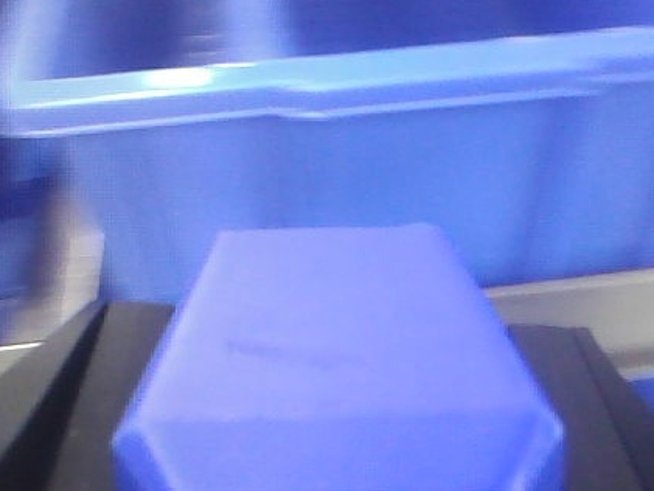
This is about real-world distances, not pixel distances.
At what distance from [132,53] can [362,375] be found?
19.79 inches

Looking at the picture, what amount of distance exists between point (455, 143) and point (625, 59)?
0.076m

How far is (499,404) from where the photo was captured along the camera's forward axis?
0.077m

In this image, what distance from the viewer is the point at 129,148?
31.2 centimetres

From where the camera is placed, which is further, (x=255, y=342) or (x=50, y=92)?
(x=50, y=92)

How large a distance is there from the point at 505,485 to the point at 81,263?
36.4 centimetres

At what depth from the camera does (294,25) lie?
2.134 ft

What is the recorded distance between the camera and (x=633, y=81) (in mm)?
320

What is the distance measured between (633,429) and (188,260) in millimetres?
301

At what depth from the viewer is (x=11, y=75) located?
30.9cm

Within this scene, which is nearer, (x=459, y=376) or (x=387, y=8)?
(x=459, y=376)

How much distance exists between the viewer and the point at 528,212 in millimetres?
377

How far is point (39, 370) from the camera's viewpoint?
92 millimetres

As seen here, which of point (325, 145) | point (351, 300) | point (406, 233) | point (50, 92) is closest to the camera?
point (351, 300)

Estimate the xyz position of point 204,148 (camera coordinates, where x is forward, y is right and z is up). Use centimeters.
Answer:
(31.7, -5.1, 4.1)

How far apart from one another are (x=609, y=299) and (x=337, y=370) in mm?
373

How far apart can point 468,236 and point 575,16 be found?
23.9 cm

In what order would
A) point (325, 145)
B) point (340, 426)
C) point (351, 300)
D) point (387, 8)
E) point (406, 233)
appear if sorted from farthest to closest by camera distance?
1. point (387, 8)
2. point (325, 145)
3. point (406, 233)
4. point (351, 300)
5. point (340, 426)

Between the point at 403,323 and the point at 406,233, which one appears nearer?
the point at 403,323

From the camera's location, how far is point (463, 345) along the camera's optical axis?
8.8 cm

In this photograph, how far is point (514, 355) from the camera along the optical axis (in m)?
0.086

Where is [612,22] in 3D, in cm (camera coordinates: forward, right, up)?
(48.4, 18.2, 14.2)

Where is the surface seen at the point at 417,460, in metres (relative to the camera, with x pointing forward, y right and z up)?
(0.072, 0.008, -0.020)
